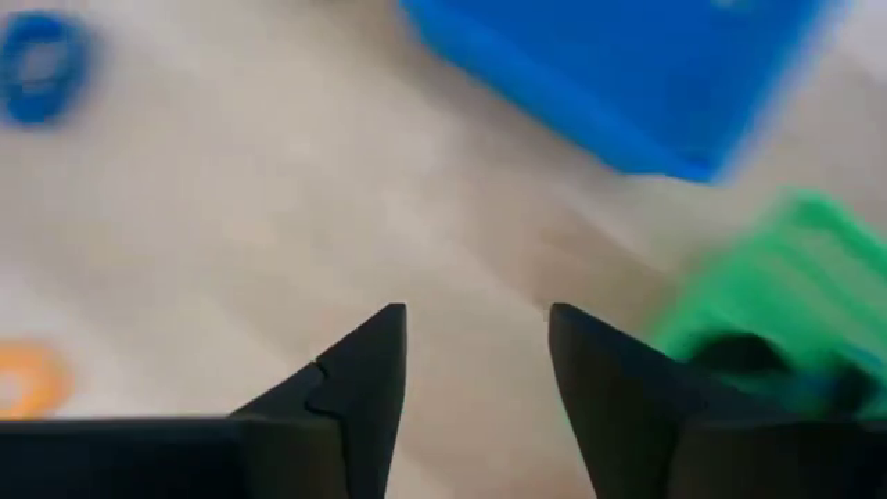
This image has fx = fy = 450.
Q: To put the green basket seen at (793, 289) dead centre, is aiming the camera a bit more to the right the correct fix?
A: yes
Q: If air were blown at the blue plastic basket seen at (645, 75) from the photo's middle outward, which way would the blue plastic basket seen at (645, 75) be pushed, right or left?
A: right
